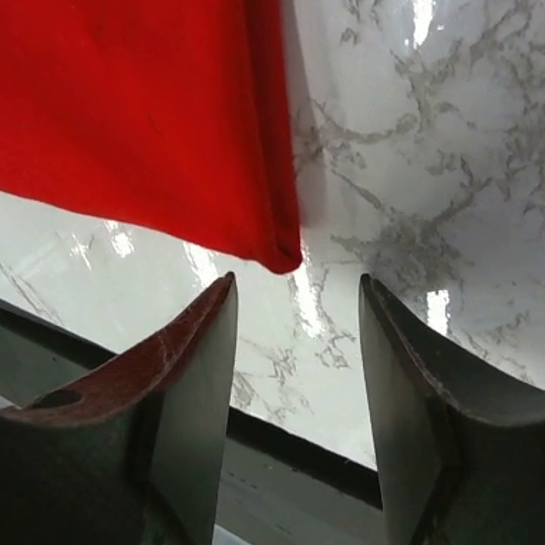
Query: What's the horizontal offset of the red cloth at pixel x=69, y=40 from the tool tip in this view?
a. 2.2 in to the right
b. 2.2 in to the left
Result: b
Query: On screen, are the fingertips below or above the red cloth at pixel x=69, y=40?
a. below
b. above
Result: a
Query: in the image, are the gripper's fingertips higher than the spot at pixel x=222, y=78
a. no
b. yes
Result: a
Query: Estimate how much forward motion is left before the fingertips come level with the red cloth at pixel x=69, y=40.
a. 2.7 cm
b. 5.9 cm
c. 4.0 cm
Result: c
